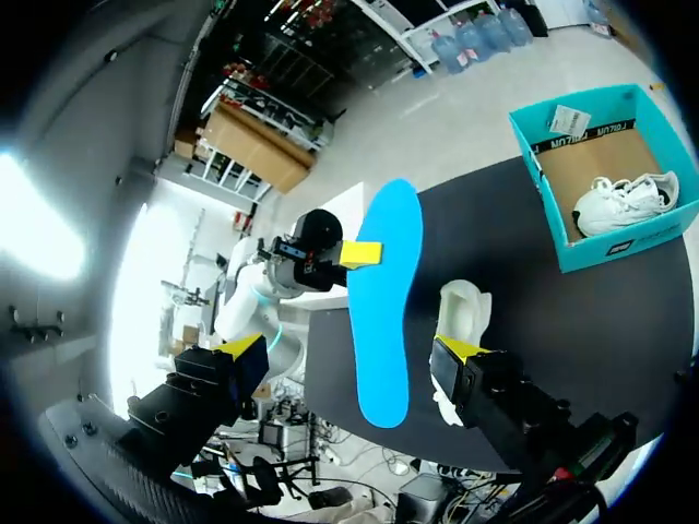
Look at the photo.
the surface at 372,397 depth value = 8 in
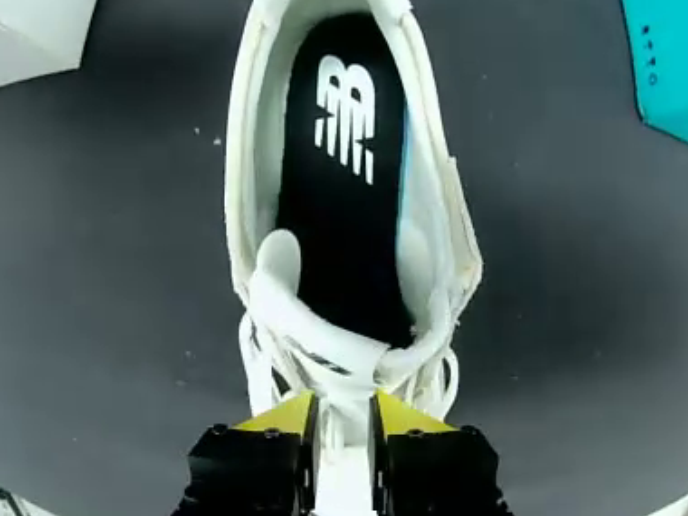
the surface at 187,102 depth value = 8 in
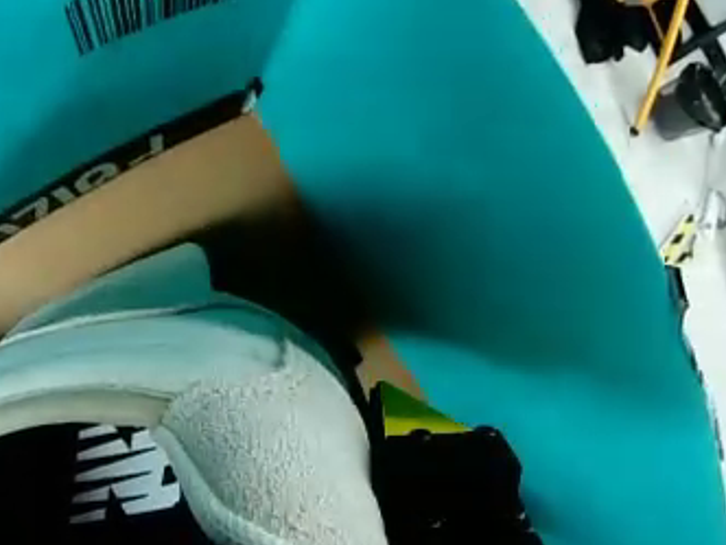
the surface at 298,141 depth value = 7 in
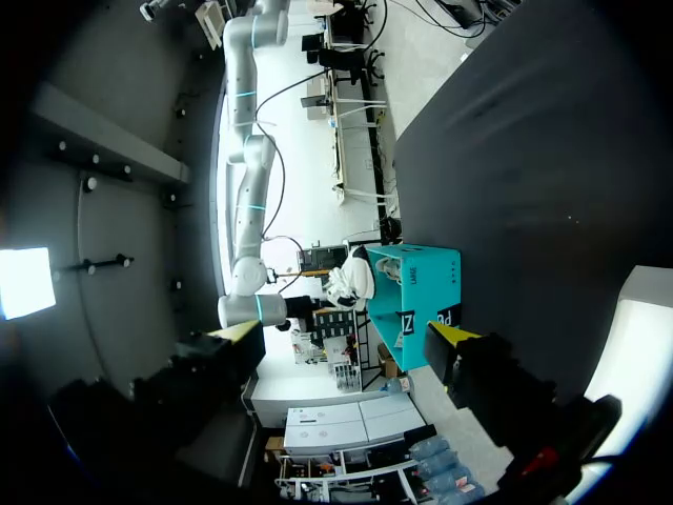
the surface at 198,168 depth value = 107 in
